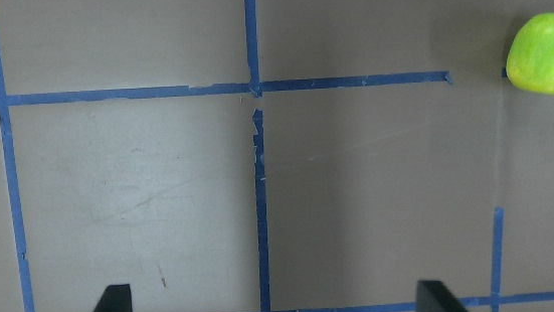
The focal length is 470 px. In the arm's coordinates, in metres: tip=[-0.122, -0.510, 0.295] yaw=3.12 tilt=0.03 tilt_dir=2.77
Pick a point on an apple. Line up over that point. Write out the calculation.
Apple: at (530, 59)
Spot straight below the gripper: (241, 146)
Offset right in the picture ≈ 0.250 m
Offset up in the picture ≈ 0.078 m
Picture right, in the arm's axes = (cos(yaw), sin(yaw)) = (cos(3.12), sin(3.12)) = (-1.000, 0.022)
Picture up, in the arm's axes = (-sin(yaw), cos(yaw)) = (-0.022, -1.000)
Move = offset right · picture right + offset up · picture up = 0.250 · (-1.000, 0.022) + 0.078 · (-0.022, -1.000) = (-0.252, -0.072) m
New position = tip + move = (-0.122, -0.510) + (-0.252, -0.072) = (-0.374, -0.582) m
Distance to move = √((-0.252)² + (-0.072)²) = 0.262 m
Lined up before the move (within 0.02 m)? 0.262 ≥ 0.02, so no
